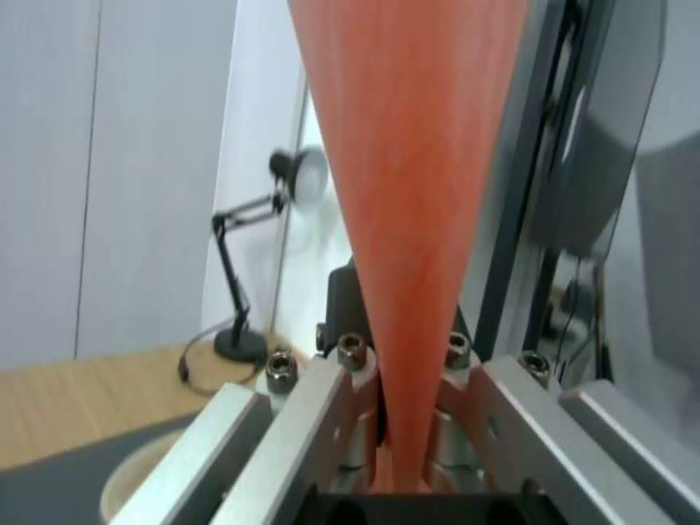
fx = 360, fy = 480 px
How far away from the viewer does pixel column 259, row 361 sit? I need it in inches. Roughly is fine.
37
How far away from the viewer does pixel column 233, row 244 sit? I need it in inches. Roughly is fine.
48
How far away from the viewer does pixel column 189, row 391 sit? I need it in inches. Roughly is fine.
30
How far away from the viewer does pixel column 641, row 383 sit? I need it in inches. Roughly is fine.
86
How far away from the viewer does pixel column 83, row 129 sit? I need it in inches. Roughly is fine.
40
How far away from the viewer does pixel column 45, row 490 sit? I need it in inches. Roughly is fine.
19
